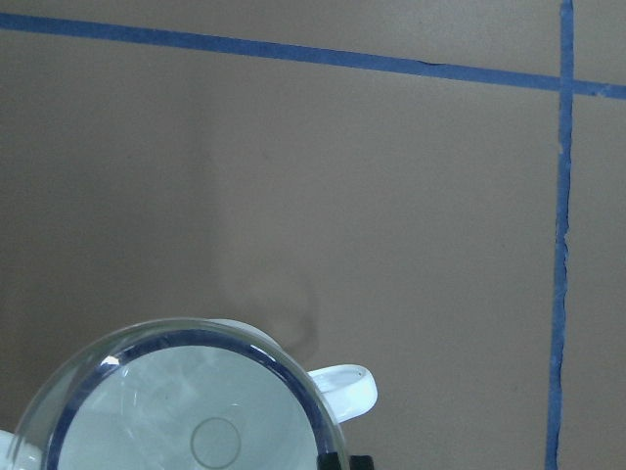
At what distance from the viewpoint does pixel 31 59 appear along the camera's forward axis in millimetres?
265

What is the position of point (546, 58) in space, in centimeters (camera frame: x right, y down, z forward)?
(15.6, -12.0, 30.4)

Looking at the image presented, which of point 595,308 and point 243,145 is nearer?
point 243,145

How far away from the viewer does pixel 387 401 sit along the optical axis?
0.281 meters

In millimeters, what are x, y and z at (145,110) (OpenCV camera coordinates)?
(-101, -76, 272)

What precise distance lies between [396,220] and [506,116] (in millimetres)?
102

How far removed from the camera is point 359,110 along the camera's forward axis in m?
0.287

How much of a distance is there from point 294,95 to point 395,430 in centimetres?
21.7

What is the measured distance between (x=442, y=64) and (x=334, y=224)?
0.127m

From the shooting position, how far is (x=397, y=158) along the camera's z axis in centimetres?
28.9

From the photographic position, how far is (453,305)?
0.948ft

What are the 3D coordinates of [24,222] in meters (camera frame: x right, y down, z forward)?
(-0.166, -0.009, 0.262)

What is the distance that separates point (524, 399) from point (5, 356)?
12.40 inches

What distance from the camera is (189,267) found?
0.271m

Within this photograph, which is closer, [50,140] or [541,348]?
[50,140]

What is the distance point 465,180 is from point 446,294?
0.074 m

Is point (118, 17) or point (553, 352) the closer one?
point (118, 17)

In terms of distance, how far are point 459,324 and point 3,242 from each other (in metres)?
0.277

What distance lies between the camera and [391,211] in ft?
0.941

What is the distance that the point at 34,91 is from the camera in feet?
0.869

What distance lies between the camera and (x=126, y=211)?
26.9 cm
